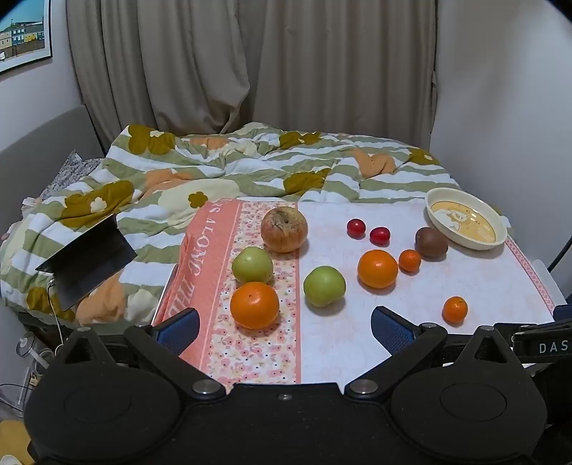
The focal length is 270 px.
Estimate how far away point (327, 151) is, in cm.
114.8
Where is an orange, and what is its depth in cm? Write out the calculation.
Location: (255, 304)
Endpoints: (230, 305), (279, 305)
Size in pixels = 279 - 230 = 49 px
Real size: about 5.8 cm
Depth = focal length * real size / size in pixels = 270 * 5.8 / 49 = 32.0 cm
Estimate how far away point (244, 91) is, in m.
1.20
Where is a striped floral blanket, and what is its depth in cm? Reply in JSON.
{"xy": [153, 178], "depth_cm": 92.5}
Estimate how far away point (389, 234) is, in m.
0.42
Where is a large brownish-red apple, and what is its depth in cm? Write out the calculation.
Location: (285, 226)
Endpoints: (260, 229), (307, 229)
Size in pixels = 307 - 260 = 47 px
Real size: about 7.0 cm
Depth = focal length * real size / size in pixels = 270 * 7.0 / 47 = 40.2 cm
